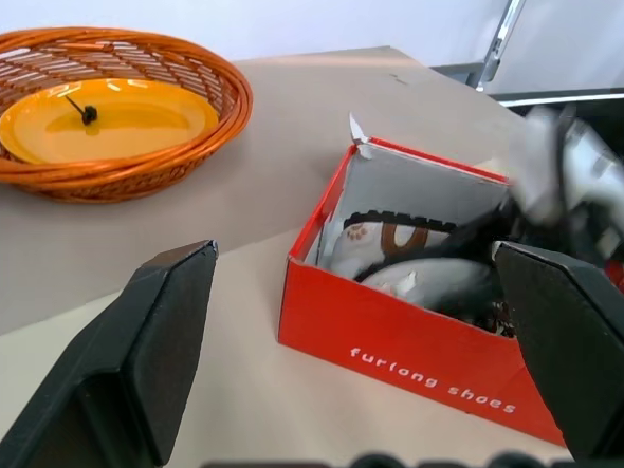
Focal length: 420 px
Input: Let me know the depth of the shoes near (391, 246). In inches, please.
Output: 12 inches
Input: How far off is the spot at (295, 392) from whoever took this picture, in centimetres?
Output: 26 centimetres
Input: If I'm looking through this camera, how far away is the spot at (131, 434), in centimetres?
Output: 7 centimetres
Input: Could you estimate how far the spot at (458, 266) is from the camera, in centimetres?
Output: 26 centimetres
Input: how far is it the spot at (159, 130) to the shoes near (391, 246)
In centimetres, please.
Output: 27 centimetres
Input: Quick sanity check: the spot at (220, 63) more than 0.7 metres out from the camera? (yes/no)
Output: no
